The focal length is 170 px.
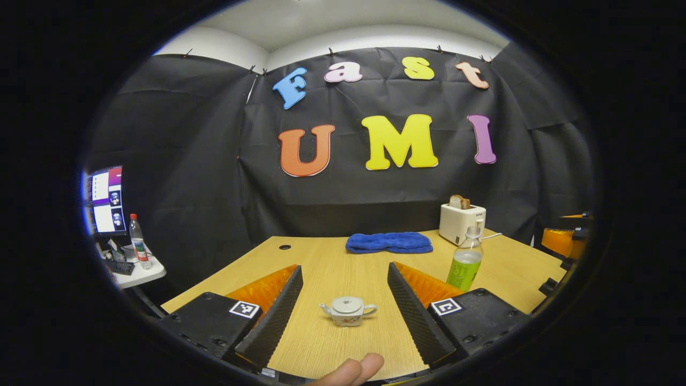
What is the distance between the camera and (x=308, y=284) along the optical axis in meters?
0.399

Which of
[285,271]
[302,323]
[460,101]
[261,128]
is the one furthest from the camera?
[261,128]

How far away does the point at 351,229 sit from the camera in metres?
0.787

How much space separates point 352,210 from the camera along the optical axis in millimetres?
772

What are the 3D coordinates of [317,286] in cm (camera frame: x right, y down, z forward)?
(-6.7, 26.8, 39.3)

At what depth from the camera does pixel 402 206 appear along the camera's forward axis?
0.727 m

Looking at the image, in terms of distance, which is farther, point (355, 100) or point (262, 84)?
point (262, 84)

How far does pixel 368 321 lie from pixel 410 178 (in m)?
0.648

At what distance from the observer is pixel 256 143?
84.6 cm

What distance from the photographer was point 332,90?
2.592 ft

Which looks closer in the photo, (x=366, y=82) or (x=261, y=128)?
(x=366, y=82)

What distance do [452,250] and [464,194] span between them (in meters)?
0.329

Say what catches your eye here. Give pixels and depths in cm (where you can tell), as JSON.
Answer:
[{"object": "clear water bottle", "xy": [465, 260]}, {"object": "wooden table", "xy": [333, 268], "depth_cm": 49.5}, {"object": "side table", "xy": [140, 274]}, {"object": "white toaster", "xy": [461, 223], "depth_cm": 49.5}, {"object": "blue towel", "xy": [389, 242], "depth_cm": 60.2}, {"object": "small white teapot", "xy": [348, 311], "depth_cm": 20.9}]

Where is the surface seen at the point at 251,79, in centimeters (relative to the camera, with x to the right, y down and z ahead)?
(-67.9, -98.4, 84.0)

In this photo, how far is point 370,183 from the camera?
754 millimetres

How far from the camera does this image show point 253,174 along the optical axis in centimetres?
84.1

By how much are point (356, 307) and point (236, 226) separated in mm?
840

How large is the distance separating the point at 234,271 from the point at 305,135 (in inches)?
30.38
